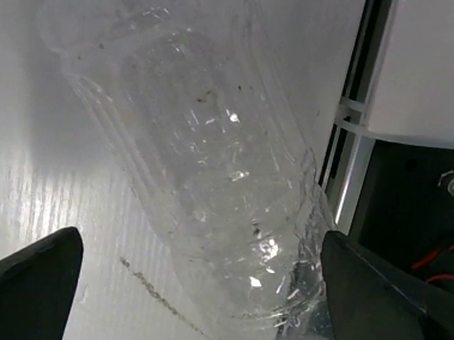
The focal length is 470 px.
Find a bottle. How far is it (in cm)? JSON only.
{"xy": [161, 42], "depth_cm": 17.9}
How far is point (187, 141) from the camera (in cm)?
19.4
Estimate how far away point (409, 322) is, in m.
0.08
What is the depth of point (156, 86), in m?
0.18
